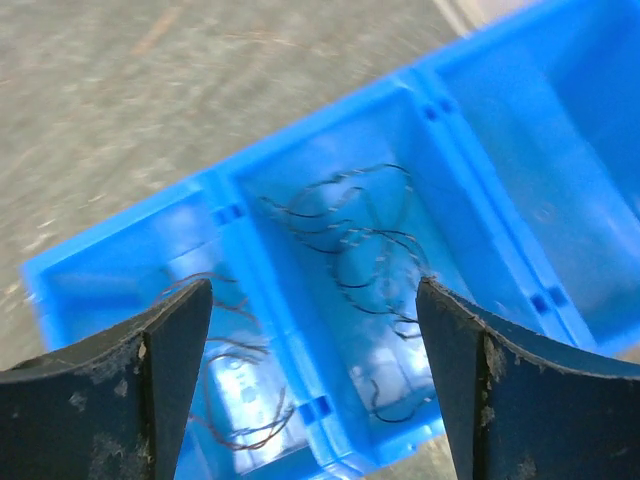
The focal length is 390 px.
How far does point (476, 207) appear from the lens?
9.30 inches

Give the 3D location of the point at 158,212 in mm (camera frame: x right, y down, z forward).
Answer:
(-108, -19, 263)

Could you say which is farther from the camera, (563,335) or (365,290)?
(365,290)

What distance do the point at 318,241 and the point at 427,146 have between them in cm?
13.2

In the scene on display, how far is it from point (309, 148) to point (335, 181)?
8.5 centimetres

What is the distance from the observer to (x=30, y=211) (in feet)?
1.308

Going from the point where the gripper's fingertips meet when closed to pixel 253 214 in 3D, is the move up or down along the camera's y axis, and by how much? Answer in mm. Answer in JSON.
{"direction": "up", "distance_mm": 36}

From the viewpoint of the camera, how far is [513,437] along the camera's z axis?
77 mm

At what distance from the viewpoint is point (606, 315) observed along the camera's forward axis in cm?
31.1

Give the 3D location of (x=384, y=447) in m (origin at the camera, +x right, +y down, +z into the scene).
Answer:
(0.047, 0.147, 0.276)

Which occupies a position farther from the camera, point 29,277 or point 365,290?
point 365,290

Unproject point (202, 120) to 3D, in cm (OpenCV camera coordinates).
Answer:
(-11.5, -11.9, 38.7)

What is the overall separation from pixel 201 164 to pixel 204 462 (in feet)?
0.894

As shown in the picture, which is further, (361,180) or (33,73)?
(33,73)

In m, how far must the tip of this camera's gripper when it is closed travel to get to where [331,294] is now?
0.200

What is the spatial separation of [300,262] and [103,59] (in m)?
0.305

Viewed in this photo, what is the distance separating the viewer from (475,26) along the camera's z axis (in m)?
0.371

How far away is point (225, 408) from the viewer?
13.64 inches

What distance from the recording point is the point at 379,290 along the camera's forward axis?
1.123 ft

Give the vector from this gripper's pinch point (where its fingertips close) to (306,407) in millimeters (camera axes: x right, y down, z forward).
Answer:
(-5, 82, 84)

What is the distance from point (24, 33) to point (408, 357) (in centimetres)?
52.6

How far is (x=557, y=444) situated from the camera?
6.5 centimetres

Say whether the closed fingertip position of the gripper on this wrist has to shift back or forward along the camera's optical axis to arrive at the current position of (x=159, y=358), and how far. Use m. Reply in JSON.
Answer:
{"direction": "back", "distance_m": 0.050}

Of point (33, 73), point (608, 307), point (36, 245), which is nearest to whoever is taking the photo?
point (608, 307)

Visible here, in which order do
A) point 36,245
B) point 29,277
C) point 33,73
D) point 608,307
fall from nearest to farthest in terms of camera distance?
point 29,277
point 608,307
point 36,245
point 33,73

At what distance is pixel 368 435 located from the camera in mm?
290
